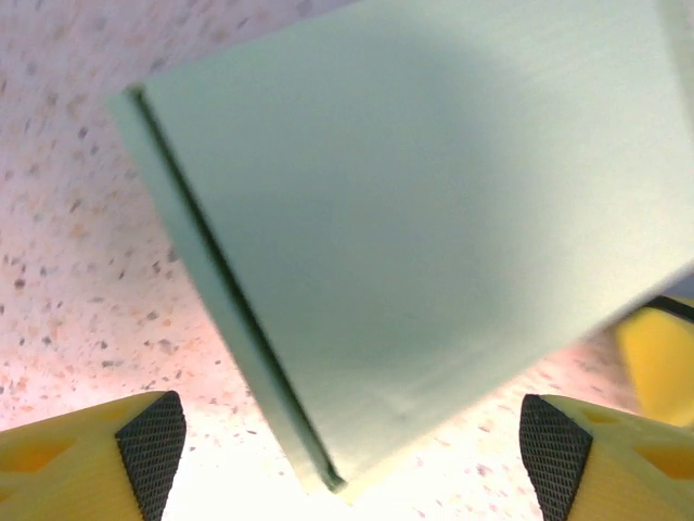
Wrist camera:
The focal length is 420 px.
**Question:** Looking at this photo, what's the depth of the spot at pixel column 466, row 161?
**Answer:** 4.2 in

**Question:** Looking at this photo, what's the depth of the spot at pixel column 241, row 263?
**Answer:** 3.7 in

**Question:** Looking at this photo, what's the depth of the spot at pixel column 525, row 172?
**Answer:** 4.4 in

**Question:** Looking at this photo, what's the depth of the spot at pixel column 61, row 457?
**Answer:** 2.5 in

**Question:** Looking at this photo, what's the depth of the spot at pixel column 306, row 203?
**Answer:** 3.8 in

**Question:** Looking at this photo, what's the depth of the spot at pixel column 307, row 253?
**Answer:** 3.9 in

